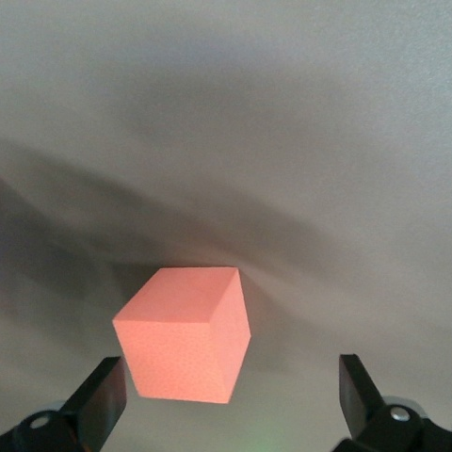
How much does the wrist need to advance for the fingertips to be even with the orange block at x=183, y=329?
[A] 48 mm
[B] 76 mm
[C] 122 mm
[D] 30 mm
[D] 30 mm

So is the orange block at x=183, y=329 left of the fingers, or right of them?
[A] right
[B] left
[B] left

